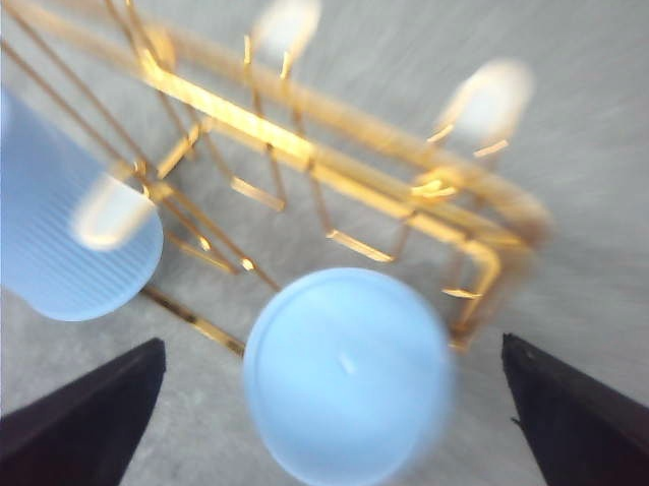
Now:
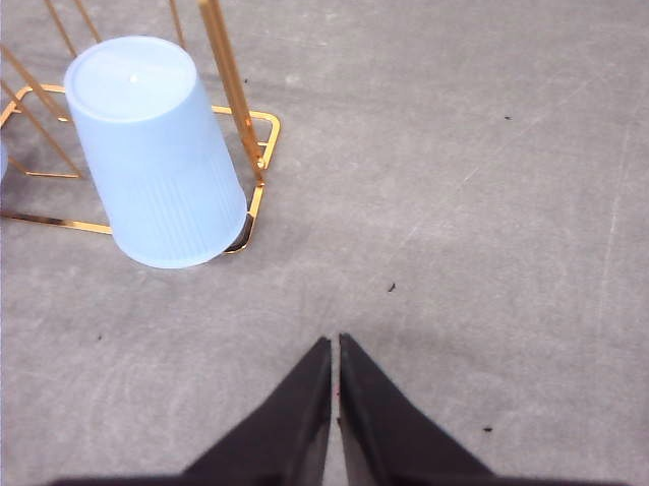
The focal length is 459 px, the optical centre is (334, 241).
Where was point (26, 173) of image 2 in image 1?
[179, 246]
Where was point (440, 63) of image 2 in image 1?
out of view
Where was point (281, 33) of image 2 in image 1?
[518, 124]
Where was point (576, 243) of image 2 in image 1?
out of view
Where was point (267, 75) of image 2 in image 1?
[485, 185]
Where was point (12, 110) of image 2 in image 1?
[183, 152]
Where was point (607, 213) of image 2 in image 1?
out of view
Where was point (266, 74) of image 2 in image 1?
[484, 183]
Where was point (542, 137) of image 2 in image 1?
out of view
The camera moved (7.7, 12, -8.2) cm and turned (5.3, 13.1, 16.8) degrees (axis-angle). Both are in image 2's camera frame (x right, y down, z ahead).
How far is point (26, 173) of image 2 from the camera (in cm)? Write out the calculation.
In image 1: (179, 246)
Lens distortion: small
Without the rotation = (179, 246) rotated by (-5.3, -13.1, -16.8) degrees = (65, 358)
Shift in y = 358 - 173 = 185 px
Pixels from centre = 358 - 241 = 117 px
Depth = (focal length * move down - pixels from centre * move ahead) / shift = (459 * 12 - 117 * (-8.2)) / 185 = (5508 - (-959.4)) / 185 = 6467.4 / 185 = 35.0 cm
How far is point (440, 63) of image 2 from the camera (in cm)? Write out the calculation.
In image 1: out of view, so can't triangulate
Estimated depth ≈ 41.0 cm
